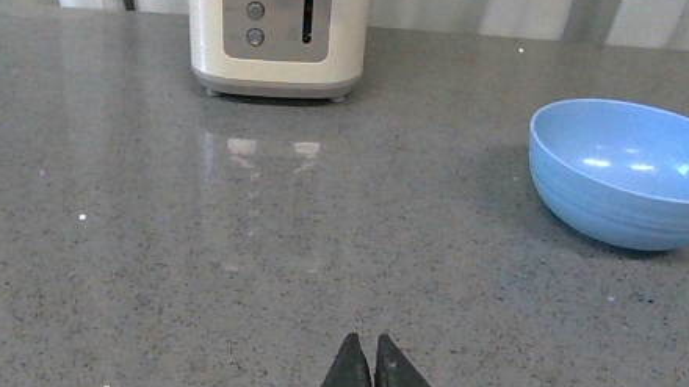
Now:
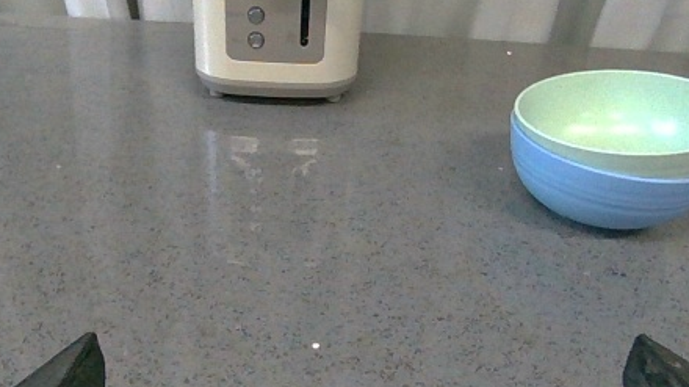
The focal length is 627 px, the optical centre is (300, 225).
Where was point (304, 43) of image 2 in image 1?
[307, 40]
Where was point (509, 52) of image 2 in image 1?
[521, 50]
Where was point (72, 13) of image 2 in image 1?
[64, 3]
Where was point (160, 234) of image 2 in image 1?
[149, 250]
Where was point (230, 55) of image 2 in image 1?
[228, 53]
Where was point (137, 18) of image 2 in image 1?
[131, 9]
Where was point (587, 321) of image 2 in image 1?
[614, 356]
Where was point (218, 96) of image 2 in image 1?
[215, 95]
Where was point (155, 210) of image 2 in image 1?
[145, 223]
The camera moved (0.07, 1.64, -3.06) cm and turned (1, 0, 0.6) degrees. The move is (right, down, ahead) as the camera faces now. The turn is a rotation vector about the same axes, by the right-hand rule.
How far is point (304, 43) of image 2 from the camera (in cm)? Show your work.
Match in image 1: (307, 40)
Lens distortion: small
With the camera's turn undone = (307, 40) rotated by (-1, 0, -0.6) degrees = (305, 52)
Shift in y = 52 - 43 = 9 px, too small to triangulate
Depth ≈ 53.7 cm
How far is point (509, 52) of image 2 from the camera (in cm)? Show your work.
Match in image 1: (521, 50)
Lens distortion: small
With the camera's turn undone = (521, 50) rotated by (-1, 0, -0.6) degrees = (518, 59)
Shift in x = 518 - 509 = 9 px, too small to triangulate
Depth ≈ 77.8 cm
